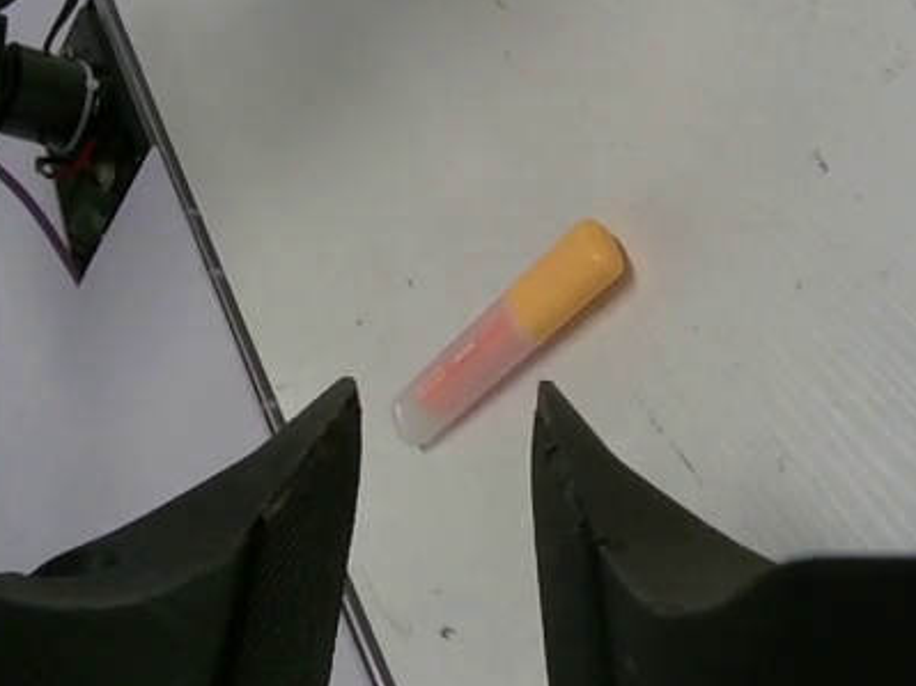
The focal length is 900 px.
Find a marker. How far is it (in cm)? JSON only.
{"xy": [581, 264], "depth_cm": 29.6}
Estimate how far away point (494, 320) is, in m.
0.320
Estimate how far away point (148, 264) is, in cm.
54.8
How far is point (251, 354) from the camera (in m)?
0.457
